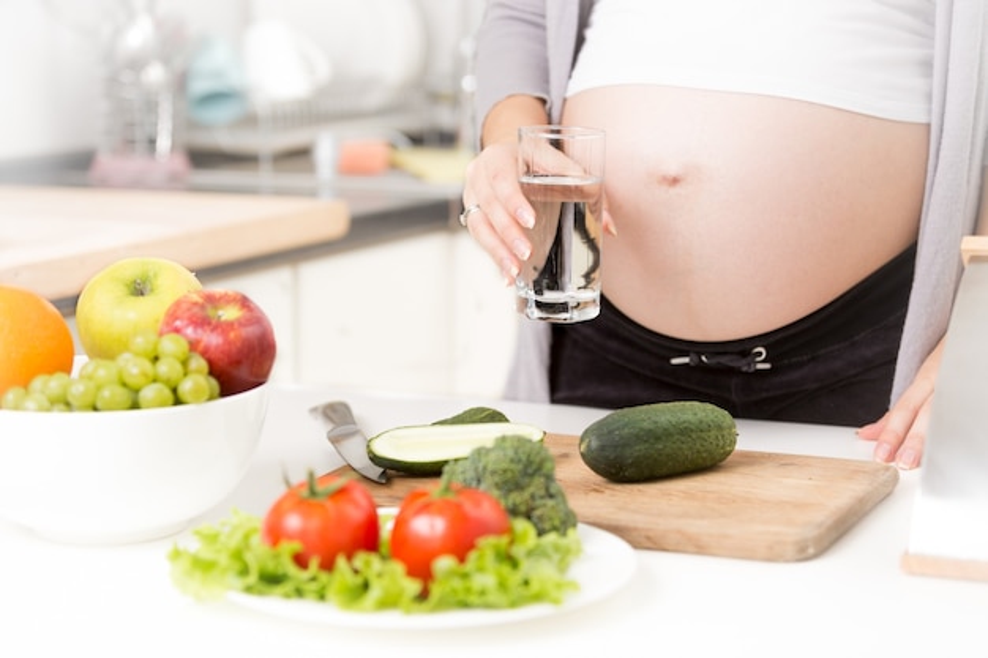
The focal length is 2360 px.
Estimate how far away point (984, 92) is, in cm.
207.6
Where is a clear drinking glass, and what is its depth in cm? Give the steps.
Location: (562, 221)
Edge pixels: (561, 321), (562, 127)
Apparent size = √((562 - 561)² + (321 - 127)²) = 194 px
Physical size ≈ 15.4 cm
Depth = focal length × physical size / apparent size = 2360 × 15.4 / 194 = 187.3 cm
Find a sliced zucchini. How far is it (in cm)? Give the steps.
Location: (439, 444)
Edge pixels: (368, 455), (542, 429)
Apparent size = √((542 - 368)² + (455 - 429)²) = 176 px
Physical size ≈ 12.4 cm
Depth = focal length × physical size / apparent size = 2360 × 12.4 / 176 = 166.3 cm
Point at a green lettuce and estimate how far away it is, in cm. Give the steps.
Location: (379, 573)
Edge pixels: (171, 567), (578, 586)
Apparent size = √((578 - 171)² + (586 - 567)²) = 407 px
Physical size ≈ 23.5 cm
Depth = focal length × physical size / apparent size = 2360 × 23.5 / 407 = 136.3 cm
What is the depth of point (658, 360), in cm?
218.9
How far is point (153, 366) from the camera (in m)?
1.483
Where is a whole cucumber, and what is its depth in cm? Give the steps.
Location: (658, 441)
Edge pixels: (580, 452), (736, 429)
Apparent size = √((736 - 580)² + (452 - 429)²) = 158 px
Physical size ≈ 10.9 cm
Depth = focal length × physical size / apparent size = 2360 × 10.9 / 158 = 162.8 cm
